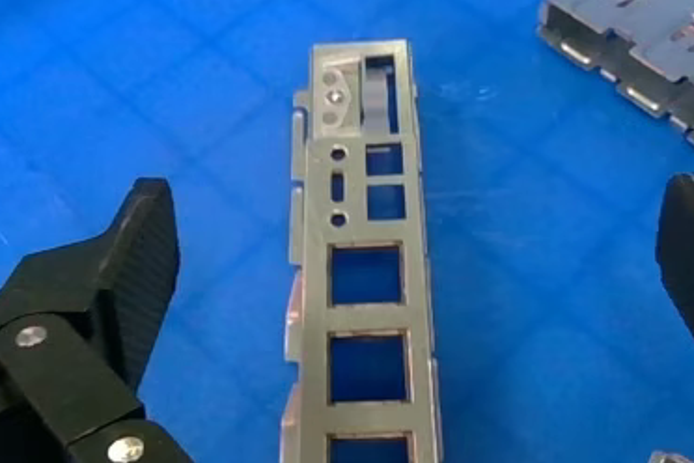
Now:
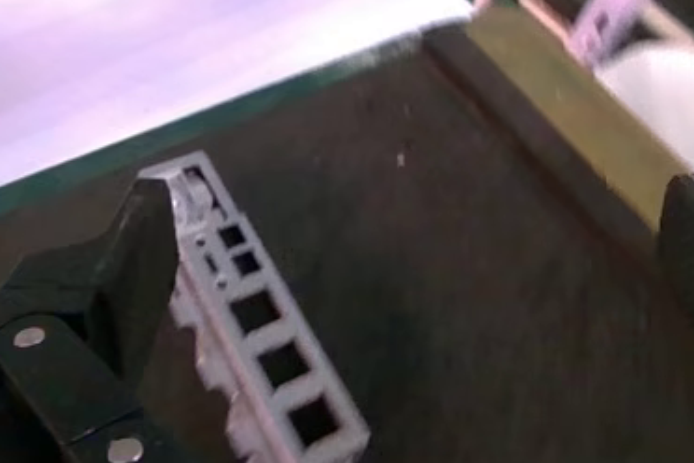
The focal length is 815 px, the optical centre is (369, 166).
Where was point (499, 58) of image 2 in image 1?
out of view
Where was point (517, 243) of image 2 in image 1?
out of view
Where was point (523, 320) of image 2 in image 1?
out of view
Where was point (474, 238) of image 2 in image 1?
out of view
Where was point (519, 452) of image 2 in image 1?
out of view
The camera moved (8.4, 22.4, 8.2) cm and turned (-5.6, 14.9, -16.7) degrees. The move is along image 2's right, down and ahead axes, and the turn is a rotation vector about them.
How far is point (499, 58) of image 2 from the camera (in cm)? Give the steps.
Match in image 1: out of view, so can't triangulate
Depth by eye ≈ 39.5 cm
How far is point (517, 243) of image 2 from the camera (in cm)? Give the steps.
Match in image 1: out of view, so can't triangulate
Depth by eye ≈ 34.8 cm
